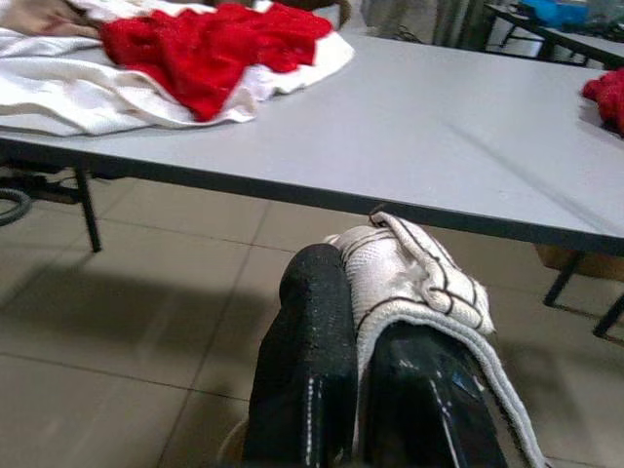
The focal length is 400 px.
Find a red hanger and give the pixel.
I can't find the red hanger in this picture.
In three-dimensional space, how far apart are pixel column 393, row 142 and pixel column 205, row 90? Use a full sentence.
The actual distance between pixel column 393, row 142 and pixel column 205, row 90 is close to 17.9 cm.
Point to any cloth.
column 415, row 277
Give me the range from the camera to pixel column 403, row 328. Use a full sentence.
Seen from the camera, pixel column 403, row 328 lies at a depth of 6.4 cm.
